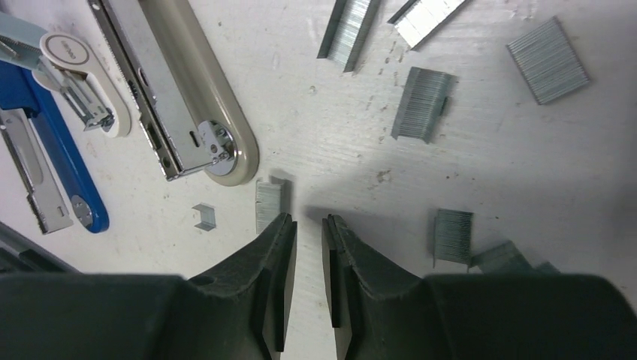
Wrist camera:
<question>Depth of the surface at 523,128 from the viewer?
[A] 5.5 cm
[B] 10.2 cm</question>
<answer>B</answer>
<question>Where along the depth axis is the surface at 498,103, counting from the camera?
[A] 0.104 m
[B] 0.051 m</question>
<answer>A</answer>
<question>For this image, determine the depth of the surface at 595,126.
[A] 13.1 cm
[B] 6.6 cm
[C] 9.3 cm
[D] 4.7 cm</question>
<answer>C</answer>
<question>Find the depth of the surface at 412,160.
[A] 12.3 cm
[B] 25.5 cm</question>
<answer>A</answer>
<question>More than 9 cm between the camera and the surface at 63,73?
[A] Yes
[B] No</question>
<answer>A</answer>
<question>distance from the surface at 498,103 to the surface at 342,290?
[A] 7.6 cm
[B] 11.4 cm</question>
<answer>A</answer>
